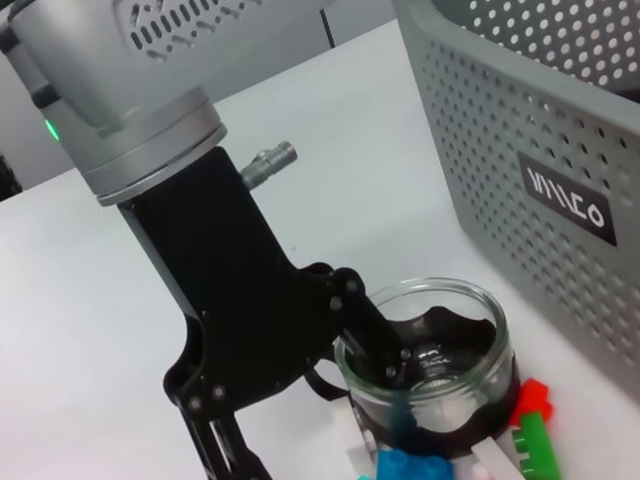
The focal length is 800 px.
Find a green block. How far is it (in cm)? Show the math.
Pixel: (540, 467)
Endpoints: (521, 460), (552, 451)
Size in pixels = √((552 - 521)² + (460 - 451)²) = 32 px
Real size ≈ 1.4 cm
Distance from the camera = focal length × real size / size in pixels = 800 × 1.4 / 32 = 35.0 cm
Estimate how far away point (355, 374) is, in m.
0.344
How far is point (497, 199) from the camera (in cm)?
37.6
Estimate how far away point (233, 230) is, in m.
0.297
